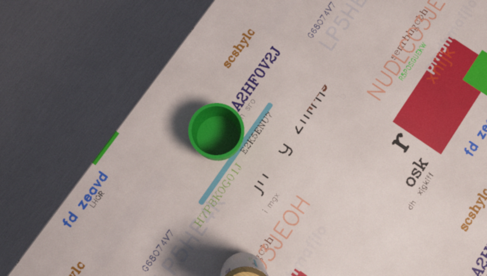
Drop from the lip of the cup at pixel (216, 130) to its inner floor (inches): 2
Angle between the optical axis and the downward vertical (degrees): 8
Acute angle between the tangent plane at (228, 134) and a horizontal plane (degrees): 0
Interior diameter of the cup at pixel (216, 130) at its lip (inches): 2
